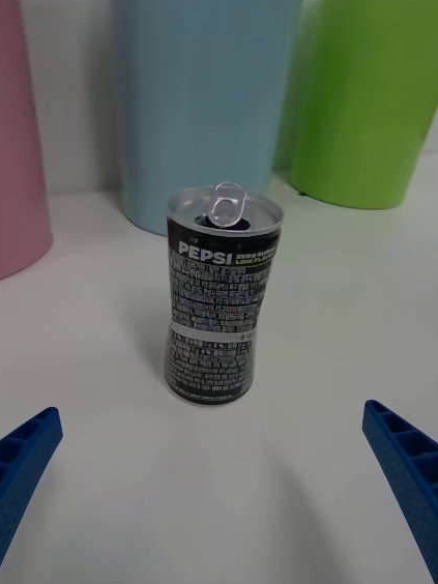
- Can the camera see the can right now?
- yes
